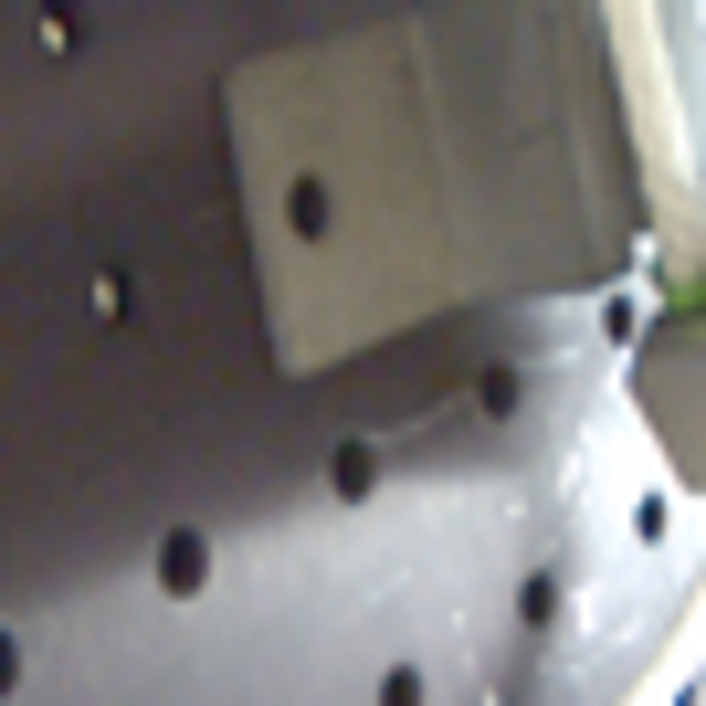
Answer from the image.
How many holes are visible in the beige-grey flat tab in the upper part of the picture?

One hole

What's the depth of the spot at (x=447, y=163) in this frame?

0.145 m

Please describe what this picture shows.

The picture is a blurry close-up of a grey, shiny surface perforated with dark round holes, partly in shadow, with a flat beige-grey tab in front of it and a small patch of green at the right edge.

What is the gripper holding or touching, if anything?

No gripper is visible, so this cannot be determined.

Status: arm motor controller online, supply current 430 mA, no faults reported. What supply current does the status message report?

430 mA

